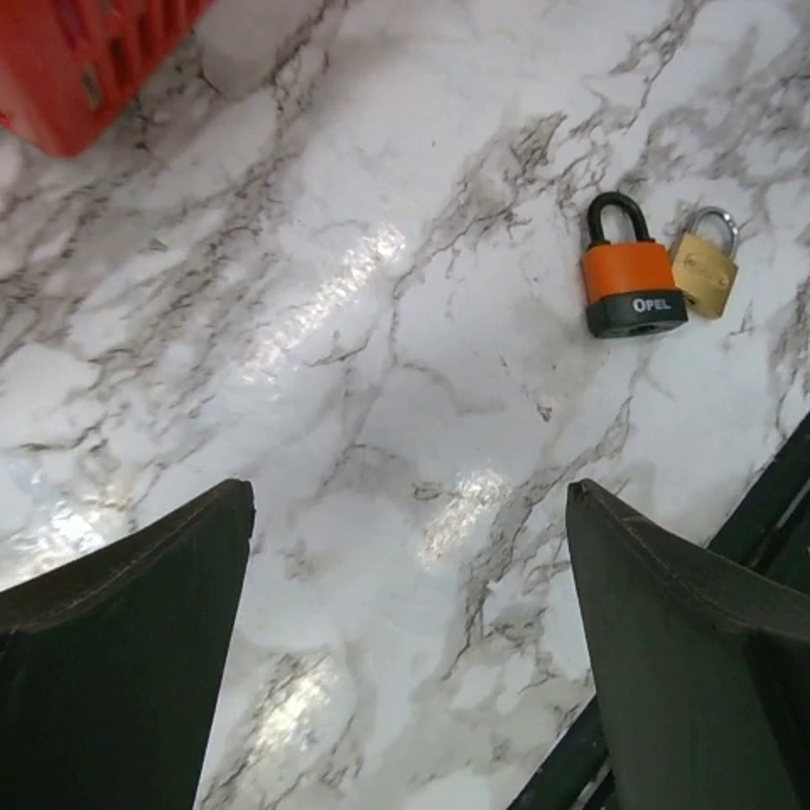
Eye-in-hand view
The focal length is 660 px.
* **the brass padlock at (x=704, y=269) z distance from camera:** 33.7 centimeters
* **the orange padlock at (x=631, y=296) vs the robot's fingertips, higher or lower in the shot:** higher
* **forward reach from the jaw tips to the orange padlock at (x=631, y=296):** 15.8 centimeters
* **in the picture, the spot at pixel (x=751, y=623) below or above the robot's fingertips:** below
